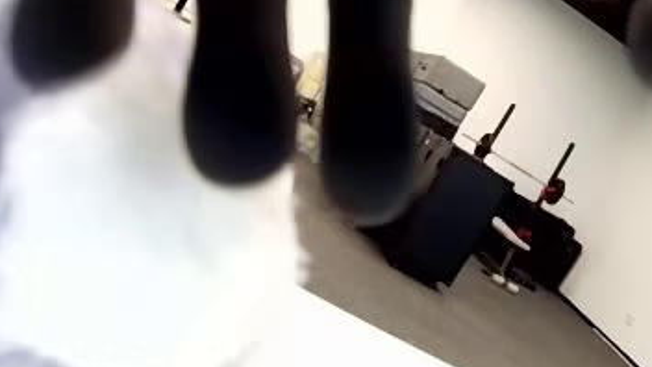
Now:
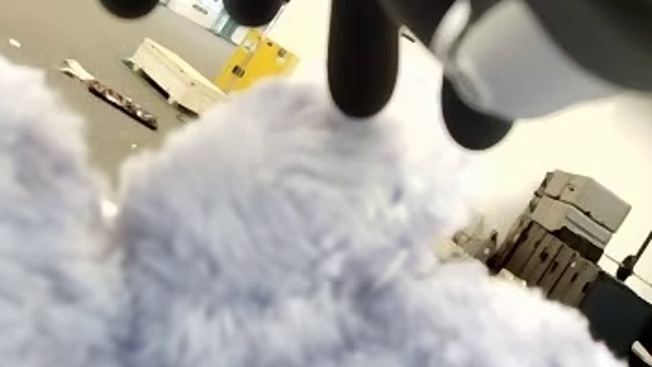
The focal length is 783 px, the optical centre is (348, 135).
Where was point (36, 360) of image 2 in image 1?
out of view
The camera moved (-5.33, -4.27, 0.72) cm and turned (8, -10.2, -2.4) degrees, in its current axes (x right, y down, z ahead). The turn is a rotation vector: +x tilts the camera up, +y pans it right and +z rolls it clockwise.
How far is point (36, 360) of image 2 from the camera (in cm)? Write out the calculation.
Same point in image 1: out of view, so can't triangulate
Estimated depth ~ 7.1 cm
